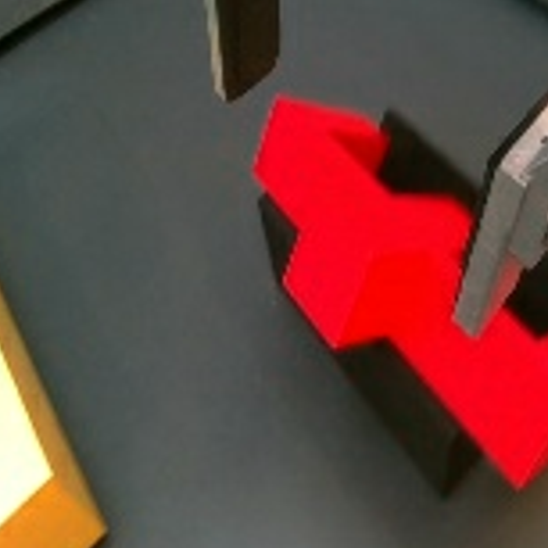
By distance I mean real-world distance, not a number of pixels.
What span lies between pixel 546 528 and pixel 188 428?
161 mm

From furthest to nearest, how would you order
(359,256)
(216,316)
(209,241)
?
1. (209,241)
2. (216,316)
3. (359,256)

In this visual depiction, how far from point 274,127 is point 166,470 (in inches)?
5.04

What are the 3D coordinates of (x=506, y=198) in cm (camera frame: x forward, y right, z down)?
(10.5, 4.5, -1.1)

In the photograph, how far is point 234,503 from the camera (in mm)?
248

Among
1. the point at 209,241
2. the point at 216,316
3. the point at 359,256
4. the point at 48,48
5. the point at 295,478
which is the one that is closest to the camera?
the point at 359,256

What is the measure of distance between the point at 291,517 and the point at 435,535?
0.199 ft

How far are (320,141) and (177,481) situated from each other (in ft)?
0.430

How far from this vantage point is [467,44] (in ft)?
1.185

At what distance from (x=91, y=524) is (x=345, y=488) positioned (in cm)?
10.8

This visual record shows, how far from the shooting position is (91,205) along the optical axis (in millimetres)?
349

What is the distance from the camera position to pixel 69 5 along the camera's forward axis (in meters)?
0.456

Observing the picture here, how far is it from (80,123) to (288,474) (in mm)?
240

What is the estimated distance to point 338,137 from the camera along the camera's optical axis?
265mm

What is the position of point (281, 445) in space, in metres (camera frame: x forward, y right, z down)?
(0.257, 0.004, 0.059)

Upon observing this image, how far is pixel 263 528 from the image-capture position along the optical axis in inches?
9.47

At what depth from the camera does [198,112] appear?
372mm

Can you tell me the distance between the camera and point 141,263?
32.1cm

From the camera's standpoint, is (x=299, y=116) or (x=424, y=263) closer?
(x=424, y=263)

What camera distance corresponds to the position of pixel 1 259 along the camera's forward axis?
0.340 m

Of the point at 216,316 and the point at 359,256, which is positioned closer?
the point at 359,256

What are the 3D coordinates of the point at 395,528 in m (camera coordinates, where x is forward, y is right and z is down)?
(0.231, 0.051, 0.080)
